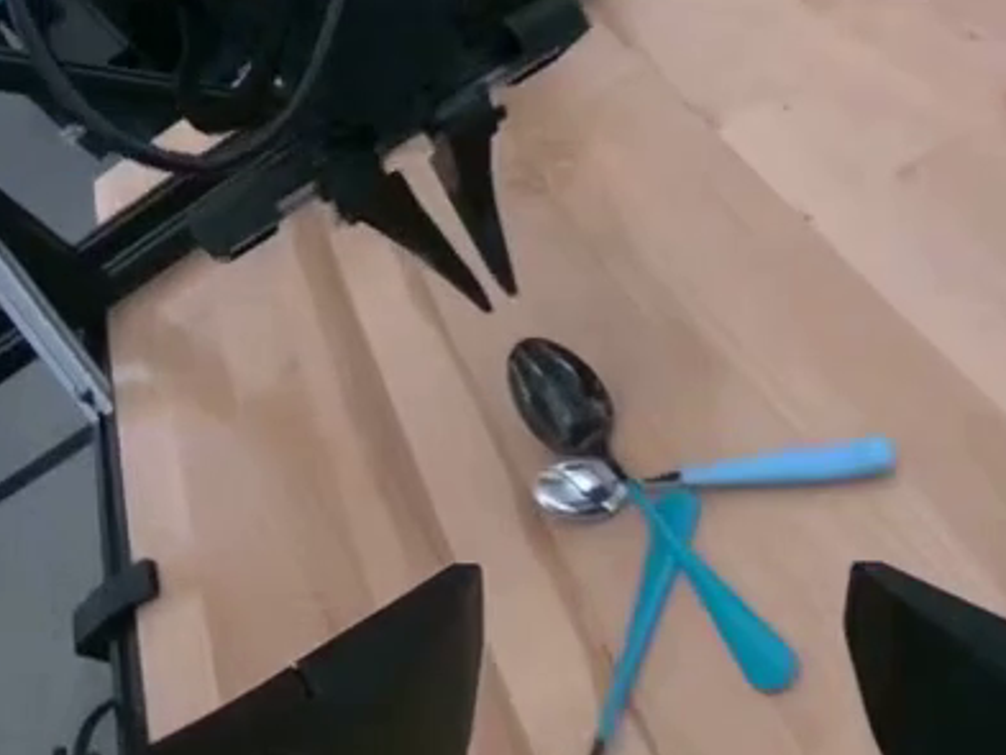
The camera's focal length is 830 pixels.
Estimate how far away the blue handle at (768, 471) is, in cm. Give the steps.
Physical span: about 8.8 cm
Edges: (685, 485), (895, 452)
Apparent span = sqrt((895 - 685)^2 + (485 - 452)^2) = 213 px
Depth = focal length * physical span / apparent span = 830 * 8.8 / 213 = 34.3 cm
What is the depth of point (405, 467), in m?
0.437
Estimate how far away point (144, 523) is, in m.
0.495
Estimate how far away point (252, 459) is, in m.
0.484
